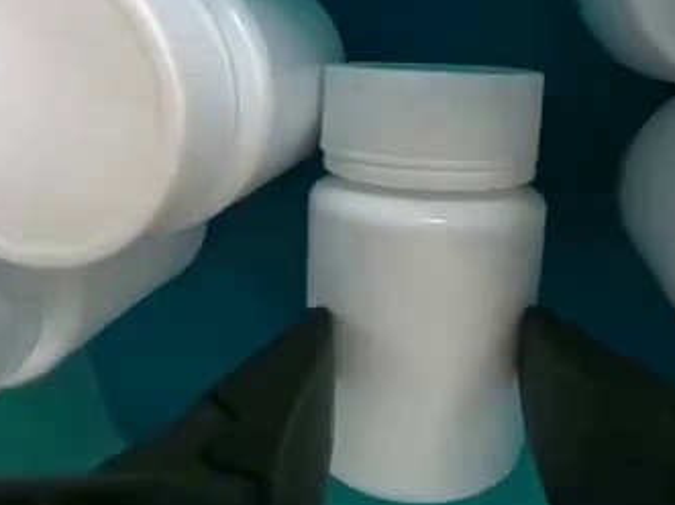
**How long does the white ribbed cap measure from end to end in millimeters? A rough figure will do.**
Estimated 32 millimeters.

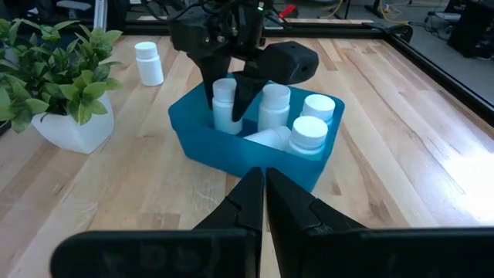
**How long does the bottle near column 148, row 59 measure from end to end in millimeters? A rough figure will do.**
Estimated 76 millimeters.

